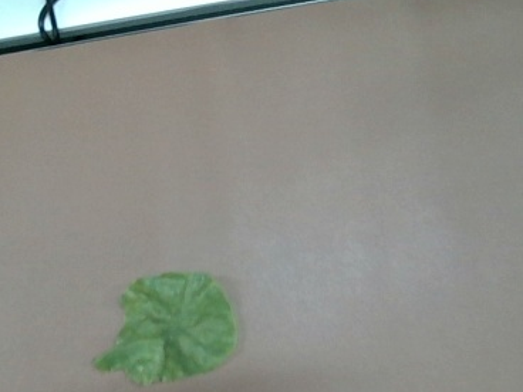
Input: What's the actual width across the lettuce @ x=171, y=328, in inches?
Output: The real-world width of the lettuce @ x=171, y=328 is close to 4.4 in.
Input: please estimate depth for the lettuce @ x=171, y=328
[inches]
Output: The lettuce @ x=171, y=328 lies at roughly 21.1 in from the camera.
